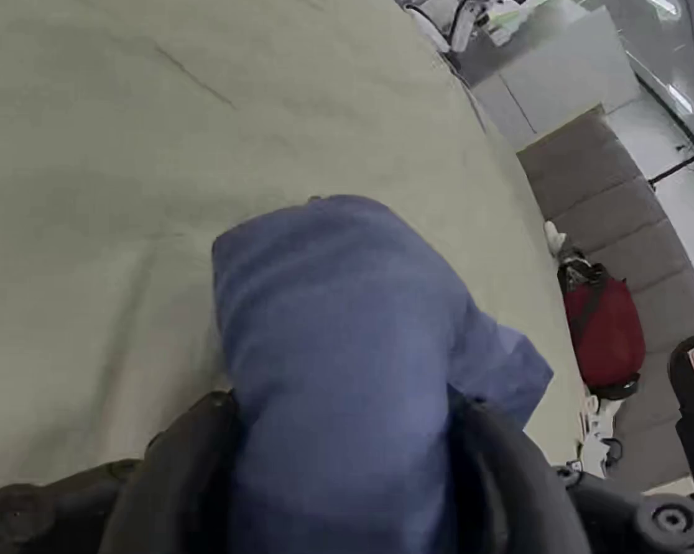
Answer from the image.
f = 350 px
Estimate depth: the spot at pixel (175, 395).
9.4 centimetres
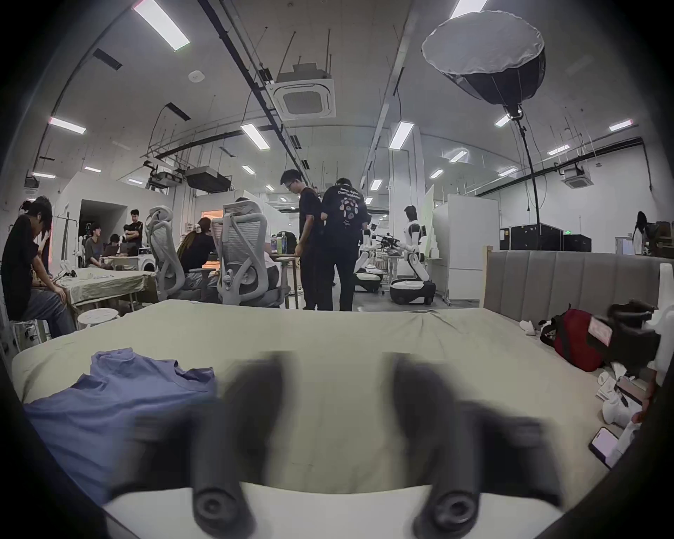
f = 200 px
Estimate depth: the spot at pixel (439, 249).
326.0 centimetres
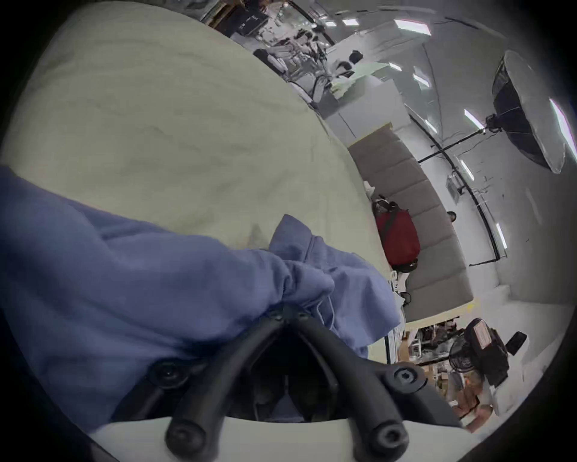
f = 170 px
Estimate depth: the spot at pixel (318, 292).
10.2 centimetres
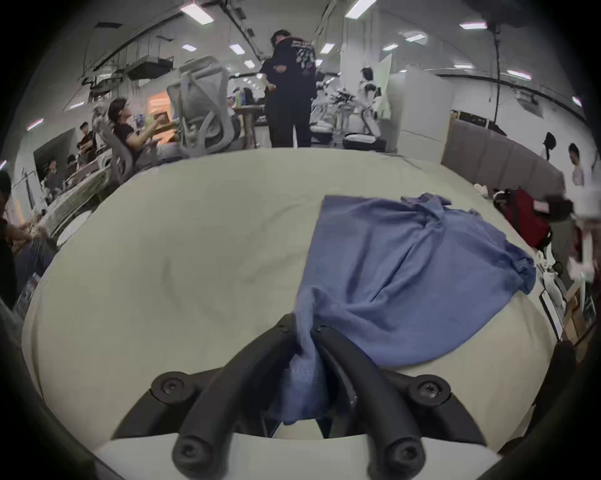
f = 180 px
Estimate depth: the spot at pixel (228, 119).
92.3 centimetres
